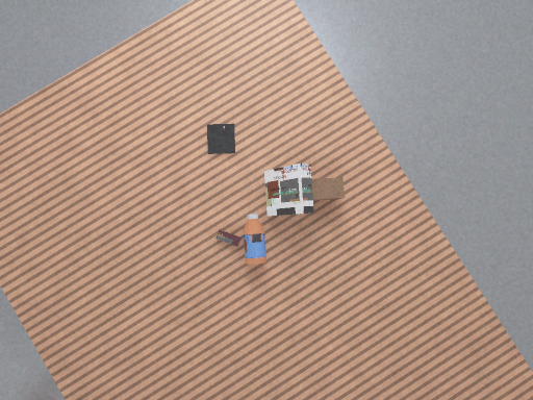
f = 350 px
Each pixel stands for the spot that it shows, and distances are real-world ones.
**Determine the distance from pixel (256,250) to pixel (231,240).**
3.3 inches

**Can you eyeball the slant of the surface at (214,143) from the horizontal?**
0°

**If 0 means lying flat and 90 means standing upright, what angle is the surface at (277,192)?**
48°

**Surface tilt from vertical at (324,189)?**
90°

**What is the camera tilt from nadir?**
3°

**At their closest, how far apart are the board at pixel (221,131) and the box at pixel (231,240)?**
8.3 inches

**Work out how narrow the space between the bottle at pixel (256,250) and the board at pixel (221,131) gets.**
6.9 inches

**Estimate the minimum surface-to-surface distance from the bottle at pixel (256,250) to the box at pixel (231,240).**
0.5 inches

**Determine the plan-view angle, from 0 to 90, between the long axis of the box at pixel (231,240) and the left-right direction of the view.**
21°

